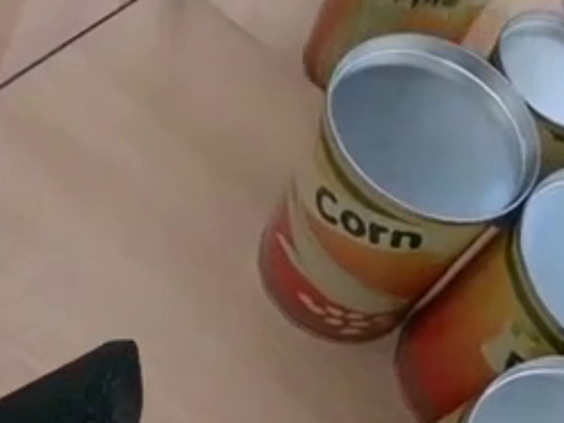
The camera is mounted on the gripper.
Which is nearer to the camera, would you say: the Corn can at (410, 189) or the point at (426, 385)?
Corn can at (410, 189)

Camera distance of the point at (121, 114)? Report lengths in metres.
0.315

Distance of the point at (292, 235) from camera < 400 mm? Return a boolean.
True

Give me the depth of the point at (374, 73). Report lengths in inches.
8.8

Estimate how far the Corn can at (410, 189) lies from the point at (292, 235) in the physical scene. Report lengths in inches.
2.5

